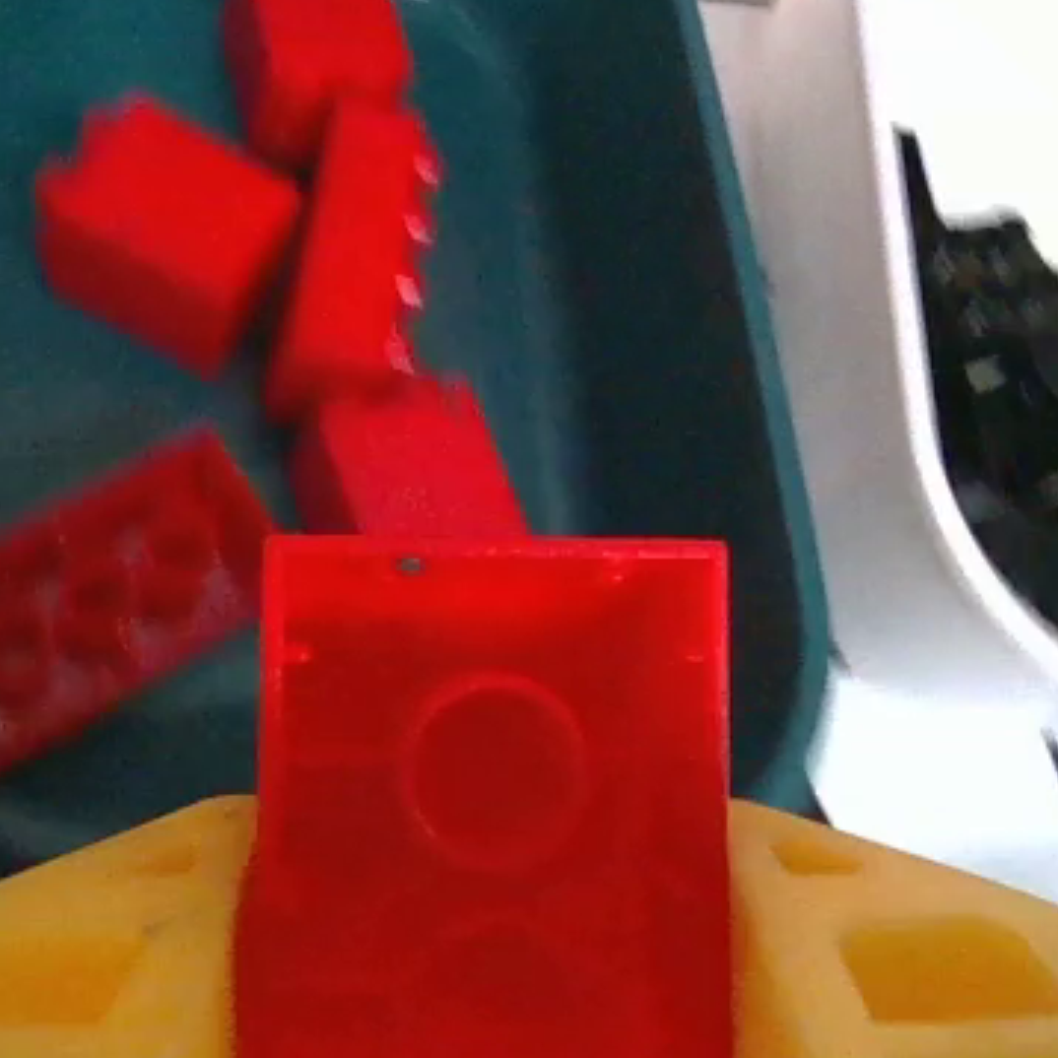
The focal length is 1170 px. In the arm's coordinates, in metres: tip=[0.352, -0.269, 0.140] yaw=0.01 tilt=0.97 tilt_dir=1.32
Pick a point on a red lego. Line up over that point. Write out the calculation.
Red lego: at (483, 902)
Where the gripper would land: (473, 860)
Gap right in the picture ~ -0.007 m
Gap up in the picture ~ -0.005 m
Picture right, in the arm's axes = (cos(yaw), sin(yaw)) = (cos(0.01), sin(0.01)) = (1.000, 0.010)
Picture up, in the arm's axes = (-sin(yaw), cos(yaw)) = (-0.010, 1.000)
Move = gap right * picture right + gap up * picture up = -0.007 * (1.000, 0.010) + (-0.005) * (-0.010, 1.000) = (-0.007, -0.005) m
New position = tip + move = (0.352, -0.269) + (-0.007, -0.005) = (0.345, -0.274) m
Length of the move = sqrt((-0.007)**2 + (-0.005)**2) = 0.009 m
Already lined up (within 0.02 m)? 0.009 < 0.02, so yes
